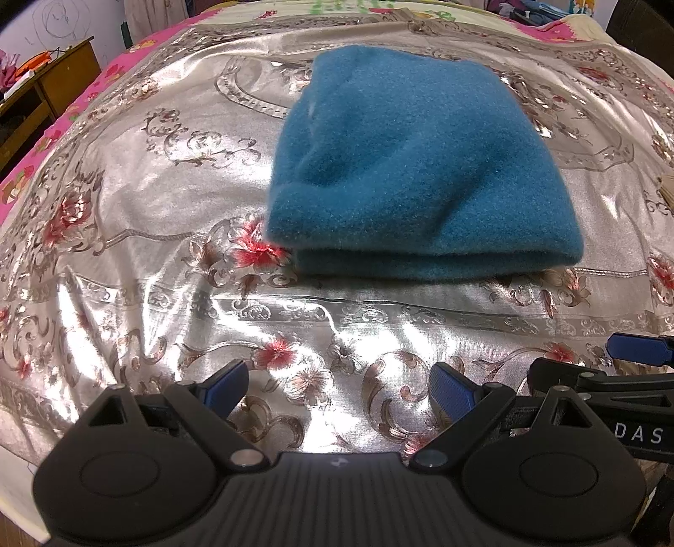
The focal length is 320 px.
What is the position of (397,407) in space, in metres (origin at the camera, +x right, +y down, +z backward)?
(0.032, 0.062, -0.159)

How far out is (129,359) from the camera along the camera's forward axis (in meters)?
0.167

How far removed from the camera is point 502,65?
0.426 meters

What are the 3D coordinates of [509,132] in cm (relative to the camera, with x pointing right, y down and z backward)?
(11.9, -11.1, -17.4)

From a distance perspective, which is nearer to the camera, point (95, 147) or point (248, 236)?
point (248, 236)

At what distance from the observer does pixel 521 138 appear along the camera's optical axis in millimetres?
175

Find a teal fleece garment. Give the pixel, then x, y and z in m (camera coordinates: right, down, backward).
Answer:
(416, 168), at (0.046, -0.073, -0.170)

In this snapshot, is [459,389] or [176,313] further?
[176,313]

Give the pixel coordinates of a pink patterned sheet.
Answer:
[63,126]

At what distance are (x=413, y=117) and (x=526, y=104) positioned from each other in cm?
31.1

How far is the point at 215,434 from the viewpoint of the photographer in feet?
0.216

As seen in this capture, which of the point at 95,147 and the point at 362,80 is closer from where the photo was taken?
the point at 362,80

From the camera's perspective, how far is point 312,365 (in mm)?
174

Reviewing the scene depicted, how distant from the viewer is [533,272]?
203mm

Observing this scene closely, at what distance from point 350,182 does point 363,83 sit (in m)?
0.108

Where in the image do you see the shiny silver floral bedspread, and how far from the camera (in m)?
[139,219], 0.222 m

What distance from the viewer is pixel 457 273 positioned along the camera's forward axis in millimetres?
196

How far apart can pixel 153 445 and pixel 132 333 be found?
0.151 meters

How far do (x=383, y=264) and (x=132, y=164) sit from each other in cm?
28.2

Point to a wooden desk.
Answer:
(46,92)

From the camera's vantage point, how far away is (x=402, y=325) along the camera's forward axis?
0.180 meters
